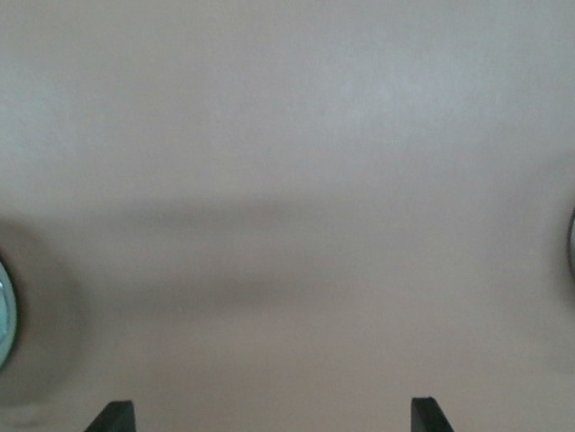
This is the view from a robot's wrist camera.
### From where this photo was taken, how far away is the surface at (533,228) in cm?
52.8cm

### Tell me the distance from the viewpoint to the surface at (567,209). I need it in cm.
52.1cm

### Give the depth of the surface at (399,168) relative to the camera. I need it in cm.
52.9cm

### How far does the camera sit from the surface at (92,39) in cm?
53.4cm

